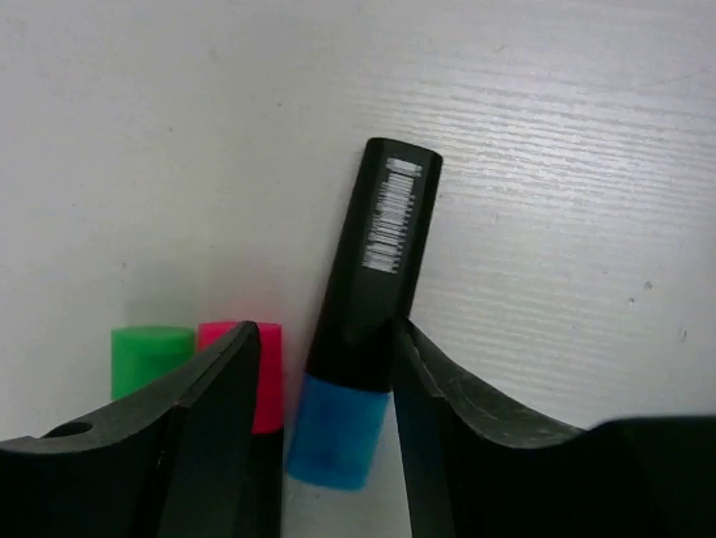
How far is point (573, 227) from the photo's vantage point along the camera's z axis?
161mm

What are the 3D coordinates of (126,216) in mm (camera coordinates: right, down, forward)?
(-76, -17, 167)

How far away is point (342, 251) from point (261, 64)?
66mm

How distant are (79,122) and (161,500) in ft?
0.47

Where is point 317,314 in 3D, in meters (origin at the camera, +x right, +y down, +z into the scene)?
(-0.013, 0.015, 0.166)

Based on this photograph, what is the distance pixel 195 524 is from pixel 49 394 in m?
0.12

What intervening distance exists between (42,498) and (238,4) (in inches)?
6.21

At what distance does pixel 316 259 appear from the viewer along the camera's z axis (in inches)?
6.49

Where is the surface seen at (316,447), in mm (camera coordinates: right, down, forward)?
(-13, 54, 157)

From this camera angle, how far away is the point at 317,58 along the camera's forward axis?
0.16 m

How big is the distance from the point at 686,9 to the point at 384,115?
96 millimetres

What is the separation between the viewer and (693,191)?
0.16m

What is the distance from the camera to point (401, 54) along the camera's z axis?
0.16m

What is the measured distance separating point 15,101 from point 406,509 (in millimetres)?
174

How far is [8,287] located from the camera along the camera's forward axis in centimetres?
17.0

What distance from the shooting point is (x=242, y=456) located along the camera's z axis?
0.11 metres

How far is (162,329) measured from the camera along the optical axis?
0.538 feet

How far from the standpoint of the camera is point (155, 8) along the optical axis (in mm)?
163
